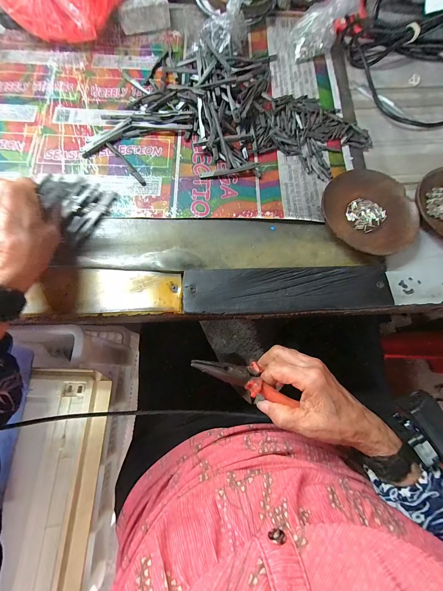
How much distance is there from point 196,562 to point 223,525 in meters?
0.034

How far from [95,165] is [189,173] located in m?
0.122

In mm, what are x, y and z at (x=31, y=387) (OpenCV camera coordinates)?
(-259, 126, 328)

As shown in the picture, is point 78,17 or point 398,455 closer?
point 398,455

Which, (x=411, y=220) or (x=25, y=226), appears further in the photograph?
(x=411, y=220)

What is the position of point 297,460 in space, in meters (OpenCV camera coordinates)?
(0.086, 0.187, 0.272)

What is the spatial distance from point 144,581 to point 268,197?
0.371m

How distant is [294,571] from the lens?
0.158 meters

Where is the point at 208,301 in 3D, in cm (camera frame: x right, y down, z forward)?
(-1.4, 0.6, 25.5)

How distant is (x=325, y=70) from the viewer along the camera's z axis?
37.9 centimetres

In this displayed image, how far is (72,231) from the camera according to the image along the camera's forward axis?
0.895 ft

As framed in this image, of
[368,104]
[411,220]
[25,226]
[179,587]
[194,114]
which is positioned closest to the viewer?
[179,587]

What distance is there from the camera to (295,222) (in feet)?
0.968

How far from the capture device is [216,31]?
354mm

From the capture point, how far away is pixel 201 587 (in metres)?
0.155

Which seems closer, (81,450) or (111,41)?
(81,450)

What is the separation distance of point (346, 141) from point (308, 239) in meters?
0.167

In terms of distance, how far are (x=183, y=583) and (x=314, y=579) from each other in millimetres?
87

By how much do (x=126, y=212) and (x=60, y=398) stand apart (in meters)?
0.267

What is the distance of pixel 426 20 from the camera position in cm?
36.4

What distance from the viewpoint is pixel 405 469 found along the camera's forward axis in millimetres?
228

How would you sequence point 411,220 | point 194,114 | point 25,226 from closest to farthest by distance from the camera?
point 25,226, point 411,220, point 194,114

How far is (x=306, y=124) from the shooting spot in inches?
13.29
